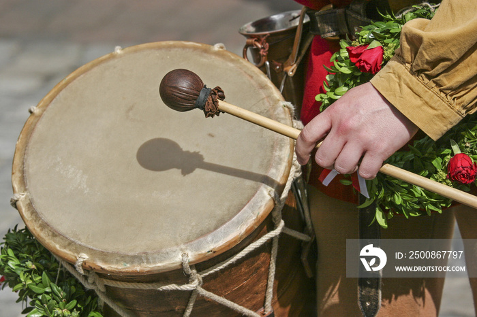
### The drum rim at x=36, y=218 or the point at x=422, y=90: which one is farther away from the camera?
drum rim at x=36, y=218

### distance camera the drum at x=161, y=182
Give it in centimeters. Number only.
81.0

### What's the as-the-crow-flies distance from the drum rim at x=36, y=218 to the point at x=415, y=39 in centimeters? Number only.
48.4

